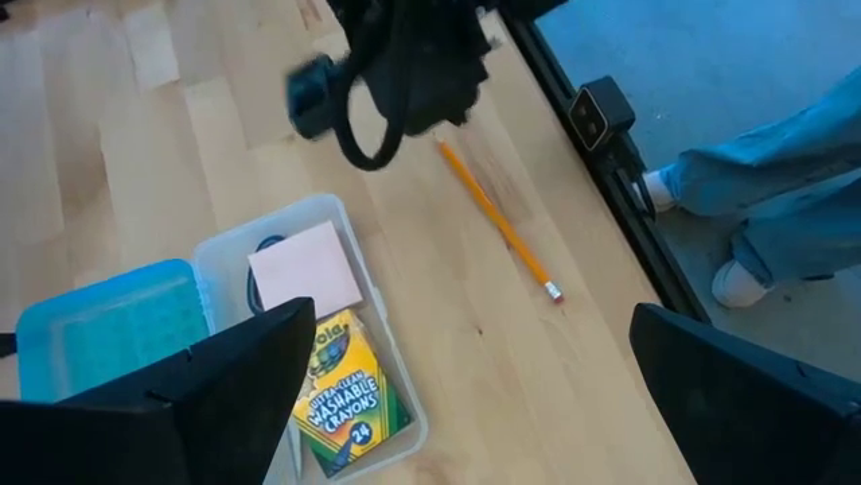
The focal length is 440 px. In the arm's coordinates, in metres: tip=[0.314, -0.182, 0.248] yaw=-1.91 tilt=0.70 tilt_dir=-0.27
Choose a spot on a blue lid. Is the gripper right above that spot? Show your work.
Blue lid: at (94, 334)
Spot straight below the gripper: (469, 380)
Gap right in the image ≈ -0.314 m
Gap up in the image ≈ 0.038 m
Image right, in the arm's axes = (cos(yaw), sin(yaw)) = (cos(-1.91), sin(-1.91)) = (-0.333, -0.943)
Image up, in the arm's axes = (-sin(yaw), cos(yaw)) = (0.943, -0.333)
Move = gap right × image right + gap up × image up = -0.314 × (-0.333, -0.943) + 0.038 × (0.943, -0.333) = (0.140, 0.283) m
Goal = tip + move = (0.314, -0.182) + (0.140, 0.283) = (0.454, 0.101) m
Distance to move = √(0.140² + 0.283²) = 0.316 m
Lined up (within 0.02 m)? 0.316 ≥ 0.02, so no
